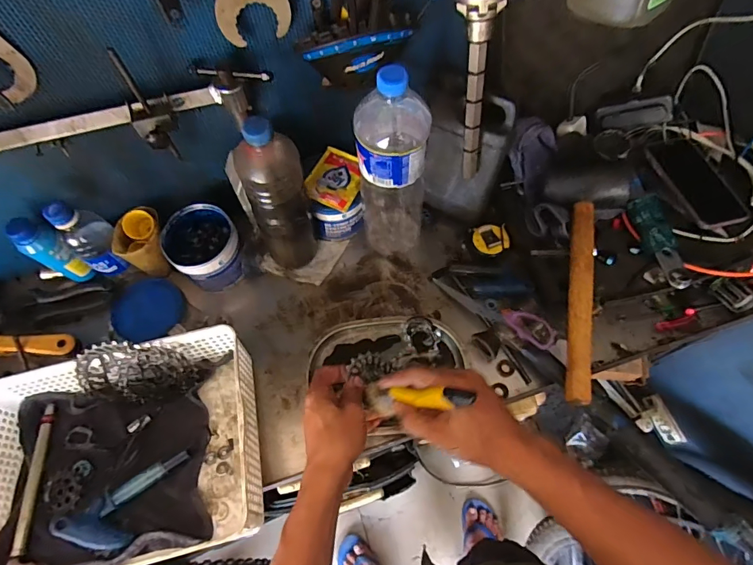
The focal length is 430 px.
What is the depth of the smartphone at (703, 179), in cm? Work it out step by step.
Opposite edges: (659, 142), (730, 226)
Real size across the view ≈ 15.9 cm
Apparent size = √((730 - 659)² + (226 - 142)²) = 110 px
Distance = focal length × real size / apparent size = 430 × 15.9 / 110 = 62.2 cm
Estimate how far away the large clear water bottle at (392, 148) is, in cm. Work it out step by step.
Opposite edges: (392, 63), (391, 256)
Real size across the view ≈ 25.1 cm
Apparent size = √((392 - 391)² + (256 - 63)²) = 193 px
Distance = focal length × real size / apparent size = 430 × 25.1 / 193 = 55.9 cm
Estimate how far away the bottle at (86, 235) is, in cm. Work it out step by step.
Opposite edges: (54, 201), (122, 274)
Real size across the view ≈ 13.9 cm
Apparent size = √((122 - 54)² + (274 - 201)²) = 100 px
Distance = focal length × real size / apparent size = 430 × 13.9 / 100 = 59.8 cm
